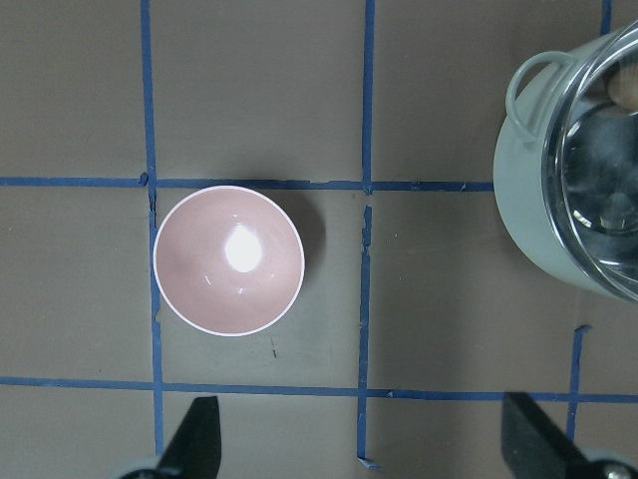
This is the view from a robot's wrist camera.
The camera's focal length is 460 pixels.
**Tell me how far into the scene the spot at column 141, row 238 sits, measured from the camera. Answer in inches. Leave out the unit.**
20.5

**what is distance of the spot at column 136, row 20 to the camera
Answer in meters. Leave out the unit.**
0.492

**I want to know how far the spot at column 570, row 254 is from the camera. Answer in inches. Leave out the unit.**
14.8

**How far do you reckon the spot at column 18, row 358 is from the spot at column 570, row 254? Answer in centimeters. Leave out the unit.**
60.3

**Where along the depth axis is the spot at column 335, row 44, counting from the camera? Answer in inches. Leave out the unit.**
19.2

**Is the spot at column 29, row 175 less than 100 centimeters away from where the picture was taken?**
Yes

